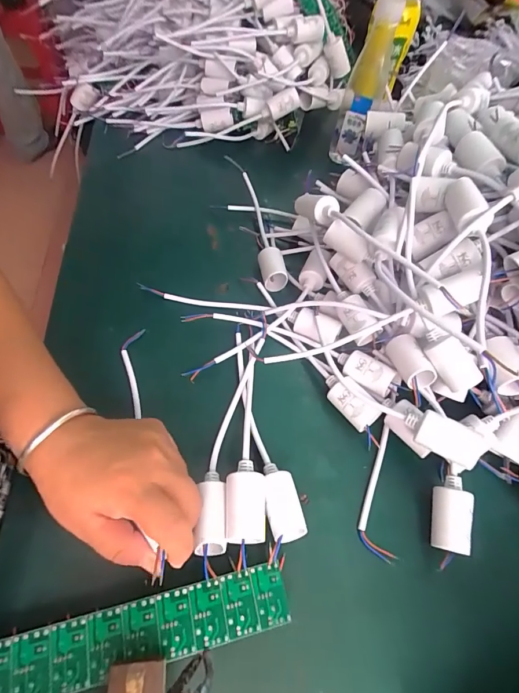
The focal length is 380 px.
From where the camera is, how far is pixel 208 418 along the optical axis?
1.147 feet

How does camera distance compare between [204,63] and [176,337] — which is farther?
[204,63]

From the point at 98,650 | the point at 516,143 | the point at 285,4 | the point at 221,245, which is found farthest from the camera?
the point at 285,4

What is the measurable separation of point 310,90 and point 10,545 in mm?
649

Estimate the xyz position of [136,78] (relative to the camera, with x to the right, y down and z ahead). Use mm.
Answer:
(-205, -446, 630)

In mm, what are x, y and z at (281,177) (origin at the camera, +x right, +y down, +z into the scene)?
(34, -266, 594)

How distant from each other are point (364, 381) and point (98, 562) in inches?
9.72

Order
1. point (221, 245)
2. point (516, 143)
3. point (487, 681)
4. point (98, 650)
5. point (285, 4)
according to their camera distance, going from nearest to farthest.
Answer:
point (98, 650)
point (487, 681)
point (516, 143)
point (221, 245)
point (285, 4)

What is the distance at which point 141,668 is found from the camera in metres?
0.213

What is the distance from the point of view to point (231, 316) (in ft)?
1.246

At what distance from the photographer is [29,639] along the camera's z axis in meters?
0.222

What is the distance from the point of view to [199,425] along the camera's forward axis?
0.350 meters

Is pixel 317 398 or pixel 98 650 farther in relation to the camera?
pixel 317 398

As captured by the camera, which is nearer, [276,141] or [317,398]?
[317,398]

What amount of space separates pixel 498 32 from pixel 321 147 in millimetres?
613

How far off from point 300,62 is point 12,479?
2.063 feet

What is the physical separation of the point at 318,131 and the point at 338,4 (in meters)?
0.182

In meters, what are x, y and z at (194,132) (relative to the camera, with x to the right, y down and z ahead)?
(-0.092, -0.304, 0.538)

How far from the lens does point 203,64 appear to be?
549 millimetres

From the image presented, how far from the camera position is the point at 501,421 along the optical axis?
0.313 meters

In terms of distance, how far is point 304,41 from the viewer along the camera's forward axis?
1.753 feet

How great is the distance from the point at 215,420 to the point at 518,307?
27.2cm

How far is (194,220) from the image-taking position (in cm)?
47.5
